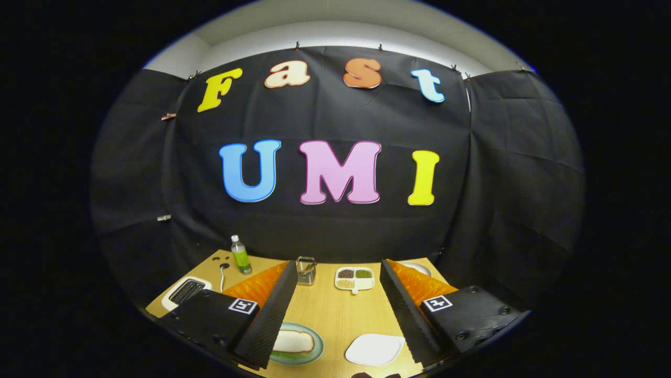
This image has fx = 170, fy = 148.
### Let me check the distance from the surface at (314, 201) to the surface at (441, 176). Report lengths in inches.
26 in

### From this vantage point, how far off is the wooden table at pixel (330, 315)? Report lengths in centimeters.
43 cm

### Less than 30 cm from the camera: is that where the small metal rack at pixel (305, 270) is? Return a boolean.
False

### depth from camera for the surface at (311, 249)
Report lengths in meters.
0.82 m

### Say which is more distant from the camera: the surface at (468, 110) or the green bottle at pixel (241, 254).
The surface at (468, 110)

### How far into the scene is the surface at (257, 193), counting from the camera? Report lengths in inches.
30 in

